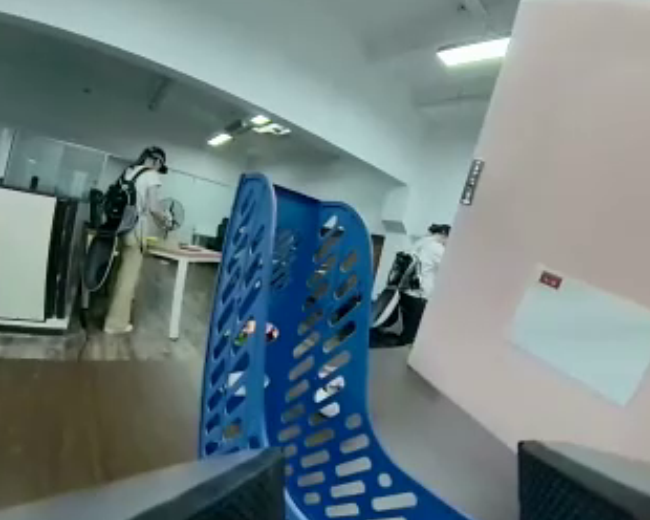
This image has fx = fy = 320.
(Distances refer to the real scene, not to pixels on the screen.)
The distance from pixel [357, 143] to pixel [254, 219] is 3.46 m.
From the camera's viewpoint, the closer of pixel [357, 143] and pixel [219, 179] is pixel [357, 143].
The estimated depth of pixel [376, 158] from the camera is 3.60 m.
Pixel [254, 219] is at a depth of 0.22 m.
